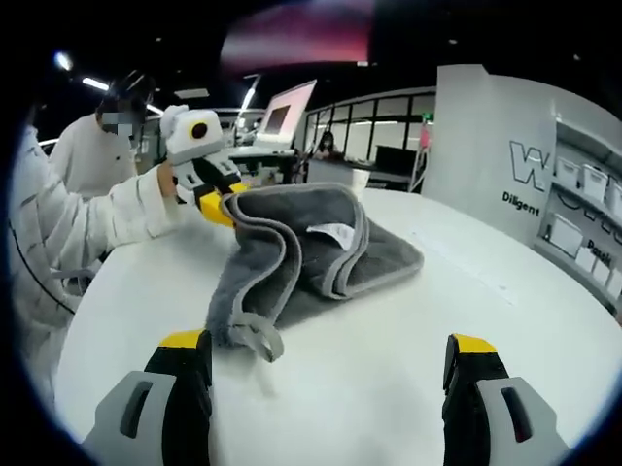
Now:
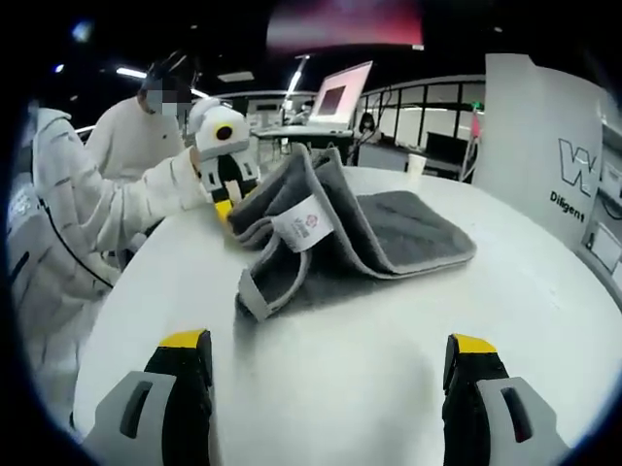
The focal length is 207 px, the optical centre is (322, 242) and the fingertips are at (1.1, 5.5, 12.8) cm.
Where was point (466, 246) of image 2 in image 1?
[413, 257]
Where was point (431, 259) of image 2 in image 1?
[379, 276]
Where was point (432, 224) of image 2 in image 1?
[378, 239]
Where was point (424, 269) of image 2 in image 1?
[370, 287]
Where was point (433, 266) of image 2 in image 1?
[380, 283]
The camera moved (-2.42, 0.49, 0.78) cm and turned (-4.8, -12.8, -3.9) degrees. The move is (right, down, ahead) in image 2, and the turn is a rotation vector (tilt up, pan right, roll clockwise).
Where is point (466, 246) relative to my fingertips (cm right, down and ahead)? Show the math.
Same point in image 1: (413, 257)
Lens distortion: too large to triangulate
Depth by eye ~ 21.7 cm
Right of the camera ~ 18.4 cm
Down from the camera ~ 0.5 cm
Offset = (right, down, depth) - fingertips = (18.4, 0.5, 21.7) - (1.1, 5.5, 12.8) = (17.3, -5.0, 8.9) cm
If I closed now, would that point be between the fingertips? no
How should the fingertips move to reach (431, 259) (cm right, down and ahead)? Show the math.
Same point in image 1: (379, 276)
Lens distortion: too large to triangulate
Depth by eye ~ 18.9 cm
Right of the camera ~ 11.1 cm
Down from the camera ~ 1.8 cm
Offset = (right, down, depth) - fingertips = (11.1, 1.8, 18.9) - (1.1, 5.5, 12.8) = (10.0, -3.7, 6.1) cm
If I closed now, would that point be between the fingertips? no
